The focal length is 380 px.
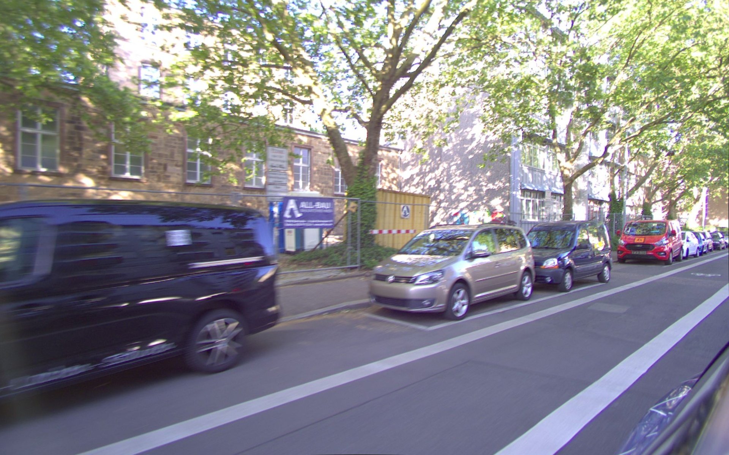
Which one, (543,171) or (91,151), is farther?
(543,171)

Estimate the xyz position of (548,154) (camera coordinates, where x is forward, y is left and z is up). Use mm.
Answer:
(28410, -14250, 4981)

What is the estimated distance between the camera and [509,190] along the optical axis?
26944mm

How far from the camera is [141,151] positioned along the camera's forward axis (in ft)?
57.5

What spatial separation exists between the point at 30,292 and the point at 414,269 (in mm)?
4803

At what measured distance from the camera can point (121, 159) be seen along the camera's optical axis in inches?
787

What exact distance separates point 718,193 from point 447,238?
57.8 meters

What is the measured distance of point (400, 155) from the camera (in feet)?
110

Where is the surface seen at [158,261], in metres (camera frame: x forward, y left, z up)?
(3.69, 1.97, -0.36)

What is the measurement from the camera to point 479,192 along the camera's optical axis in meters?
27.7

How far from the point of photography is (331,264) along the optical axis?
1070cm

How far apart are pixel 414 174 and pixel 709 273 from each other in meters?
21.8

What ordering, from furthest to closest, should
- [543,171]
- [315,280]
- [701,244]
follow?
[543,171], [701,244], [315,280]

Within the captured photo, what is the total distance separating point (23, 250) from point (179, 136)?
68.1ft

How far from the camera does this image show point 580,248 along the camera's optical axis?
9.75m

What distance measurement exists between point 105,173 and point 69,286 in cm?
1961

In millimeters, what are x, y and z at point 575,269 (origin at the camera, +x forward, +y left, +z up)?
(9481, -5431, -1129)

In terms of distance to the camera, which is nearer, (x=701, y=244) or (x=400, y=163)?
(x=701, y=244)

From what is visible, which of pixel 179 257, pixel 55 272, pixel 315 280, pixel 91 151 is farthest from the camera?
pixel 91 151

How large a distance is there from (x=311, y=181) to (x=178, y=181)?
9.03m

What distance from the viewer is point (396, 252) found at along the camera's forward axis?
7.67m

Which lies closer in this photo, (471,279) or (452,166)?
(471,279)

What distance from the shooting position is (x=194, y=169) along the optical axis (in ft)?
73.8
